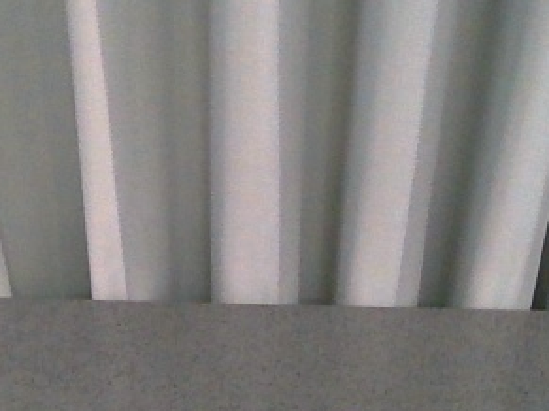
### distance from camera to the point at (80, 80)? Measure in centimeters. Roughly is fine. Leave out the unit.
56

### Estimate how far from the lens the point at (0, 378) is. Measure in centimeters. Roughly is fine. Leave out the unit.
54

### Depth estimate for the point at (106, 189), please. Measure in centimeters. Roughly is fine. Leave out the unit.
61

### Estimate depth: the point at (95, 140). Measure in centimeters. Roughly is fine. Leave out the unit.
59

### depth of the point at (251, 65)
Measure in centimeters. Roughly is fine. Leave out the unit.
57

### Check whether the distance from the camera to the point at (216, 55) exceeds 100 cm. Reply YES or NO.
NO.

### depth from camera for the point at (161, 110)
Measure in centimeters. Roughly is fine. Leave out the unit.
61

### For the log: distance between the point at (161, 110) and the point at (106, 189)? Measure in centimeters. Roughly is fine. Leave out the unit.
8

